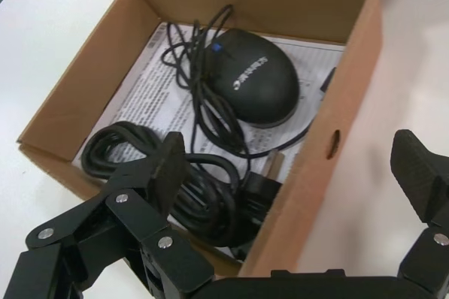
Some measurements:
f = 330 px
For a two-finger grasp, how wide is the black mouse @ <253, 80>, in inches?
2.0 inches.
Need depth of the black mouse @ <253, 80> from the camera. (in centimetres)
20.7 centimetres.
